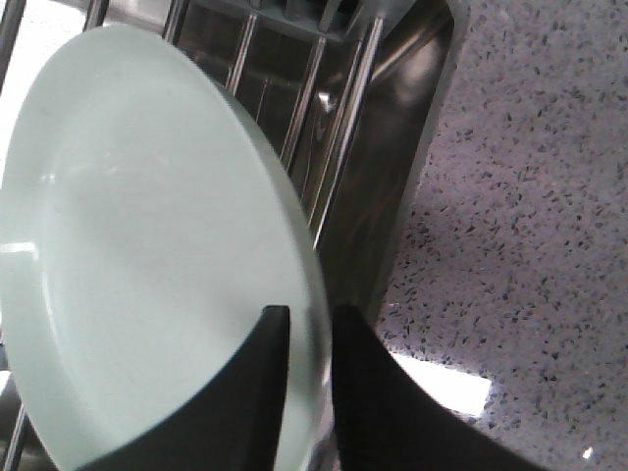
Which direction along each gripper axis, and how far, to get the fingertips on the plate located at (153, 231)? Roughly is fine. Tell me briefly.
Approximately 0.05 meters to the left, 0.01 meters up and 0.05 meters forward.

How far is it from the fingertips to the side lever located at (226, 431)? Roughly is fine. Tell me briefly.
Something like 0.06 meters.

